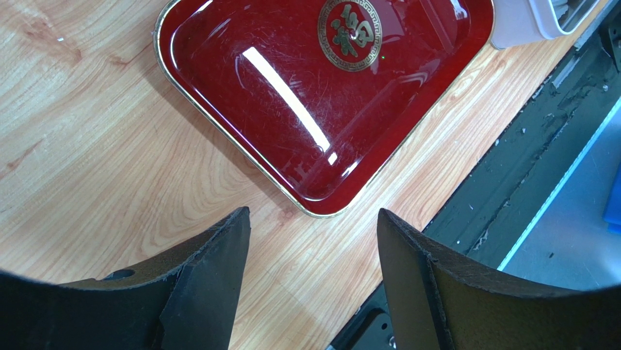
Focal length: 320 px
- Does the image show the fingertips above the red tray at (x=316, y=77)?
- No
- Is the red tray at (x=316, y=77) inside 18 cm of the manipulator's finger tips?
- Yes
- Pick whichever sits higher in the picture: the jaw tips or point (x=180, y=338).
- The jaw tips
